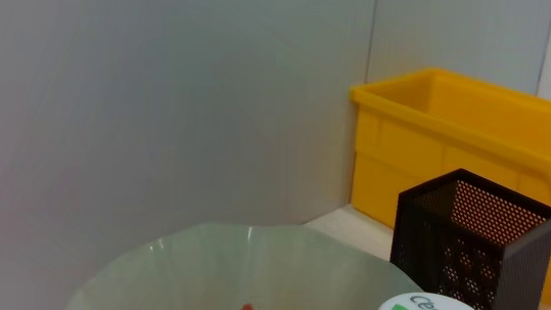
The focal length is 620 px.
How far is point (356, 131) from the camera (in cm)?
56.8
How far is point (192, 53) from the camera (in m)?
0.41
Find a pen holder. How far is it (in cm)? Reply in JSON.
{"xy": [475, 250], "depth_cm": 35.0}
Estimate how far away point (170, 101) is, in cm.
41.0
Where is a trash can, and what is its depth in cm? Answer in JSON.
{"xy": [460, 137], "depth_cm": 48.3}
